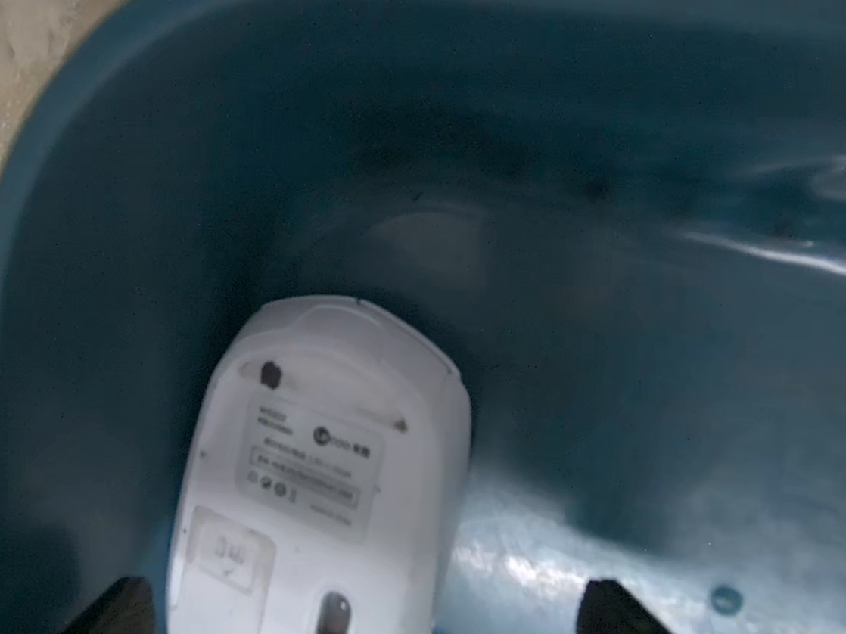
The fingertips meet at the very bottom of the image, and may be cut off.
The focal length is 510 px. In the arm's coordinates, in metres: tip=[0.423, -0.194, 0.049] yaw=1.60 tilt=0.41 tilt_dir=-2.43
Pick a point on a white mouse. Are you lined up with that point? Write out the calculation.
White mouse: pixel (321, 527)
Spot straight below the gripper: (372, 603)
Error right in the image ≈ -0.008 m
Error up in the image ≈ 0.016 m
Image right, in the arm's axes = (cos(yaw), sin(yaw)) = (cos(1.60), sin(1.60)) = (-0.029, 1.000)
Image up, in the arm's axes = (-sin(yaw), cos(yaw)) = (-1.000, -0.029)
Move = error right × image right + error up × image up = -0.008 × (-0.029, 1.000) + 0.016 × (-1.000, -0.029) = (-0.016, -0.008) m
New position = tip + move = (0.423, -0.194) + (-0.016, -0.008) = (0.407, -0.202) m
Length of the move = √((-0.016)² + (-0.008)²) = 0.018 m
Lined up (within 0.02 m)? 0.018 < 0.02, so yes
